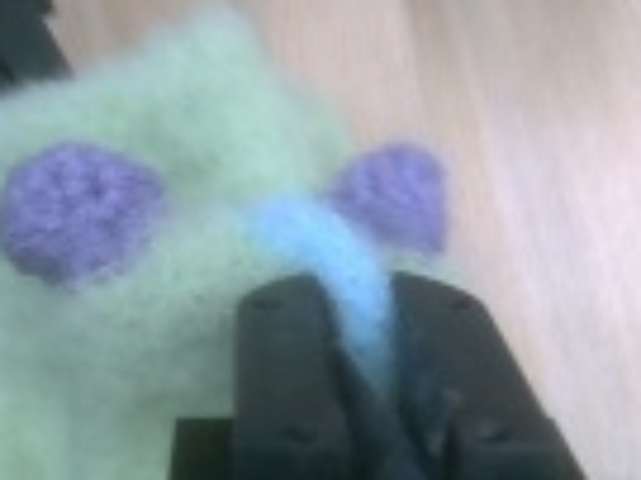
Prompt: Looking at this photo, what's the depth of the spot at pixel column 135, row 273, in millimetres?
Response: About 97 mm.

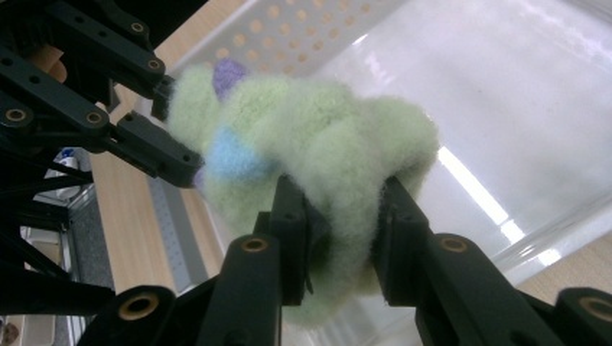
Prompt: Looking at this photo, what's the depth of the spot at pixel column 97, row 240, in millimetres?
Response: About 1163 mm.

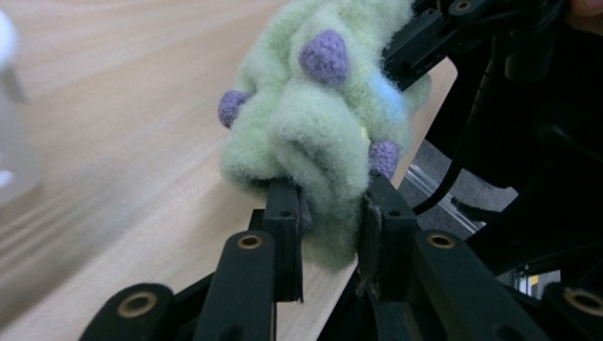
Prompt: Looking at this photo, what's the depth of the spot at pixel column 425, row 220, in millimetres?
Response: About 1248 mm.

